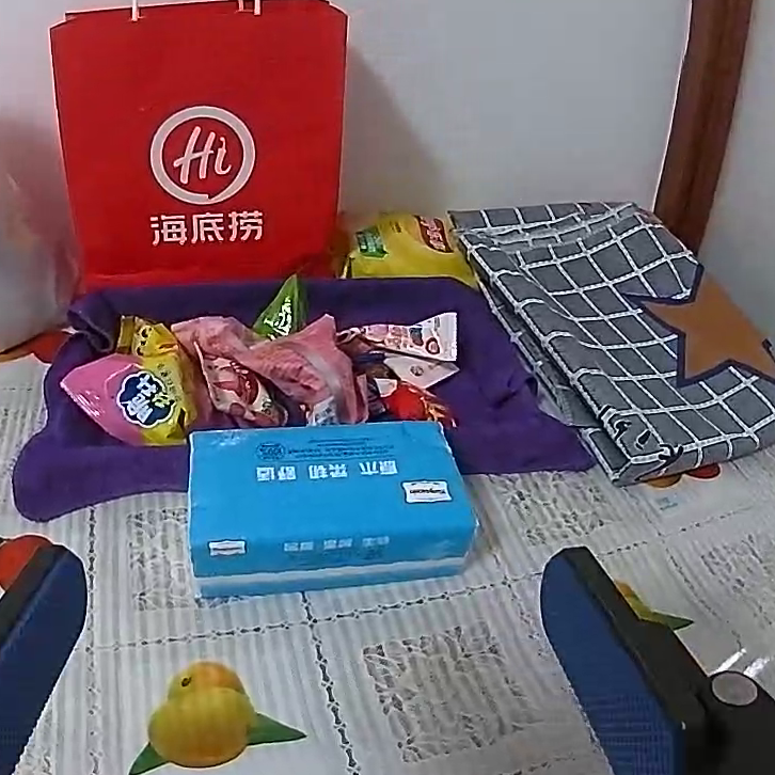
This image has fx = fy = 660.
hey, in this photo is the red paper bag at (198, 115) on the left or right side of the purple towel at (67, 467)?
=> Right.
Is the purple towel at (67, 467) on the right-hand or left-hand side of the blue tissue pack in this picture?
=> Left.
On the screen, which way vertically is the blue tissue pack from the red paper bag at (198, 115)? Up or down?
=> Down.
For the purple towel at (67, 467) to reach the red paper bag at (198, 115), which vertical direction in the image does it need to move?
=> Up.
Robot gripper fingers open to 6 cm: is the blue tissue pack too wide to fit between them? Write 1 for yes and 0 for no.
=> 1
